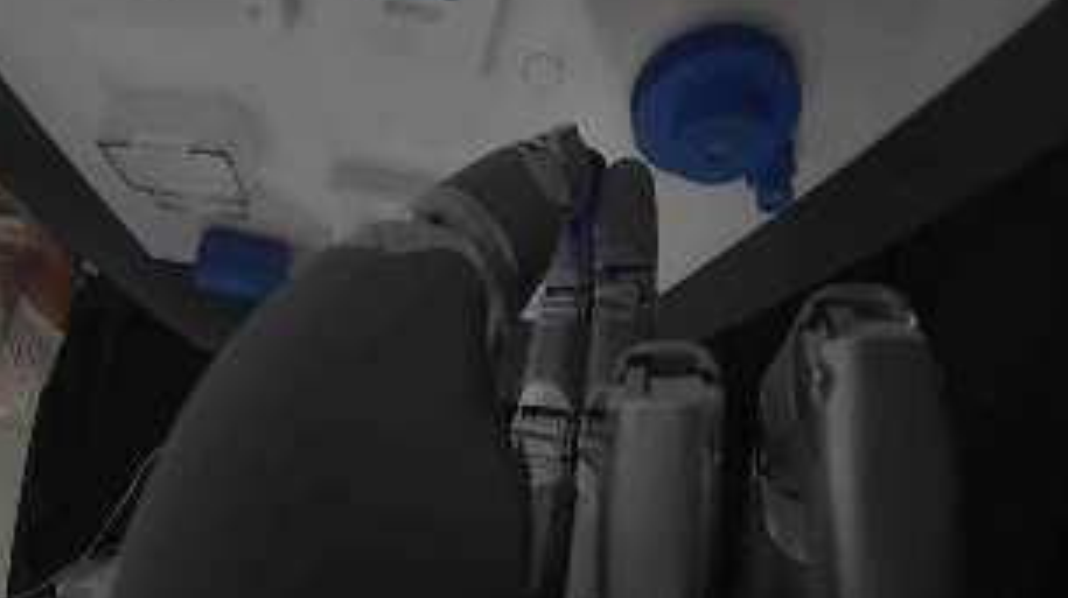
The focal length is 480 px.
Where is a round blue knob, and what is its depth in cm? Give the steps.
Position in the image: (716, 106)
Opposite edges: (709, 182), (722, 25)
Apparent span = √((722 − 709)² + (182 − 25)²) = 158 px
Actual span ≈ 4.7 cm
Depth = focal length × actual span ÷ apparent span = 480 × 4.7 ÷ 158 = 14.3 cm
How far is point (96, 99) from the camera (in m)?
0.172
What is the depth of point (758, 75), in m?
0.123
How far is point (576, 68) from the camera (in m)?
0.150
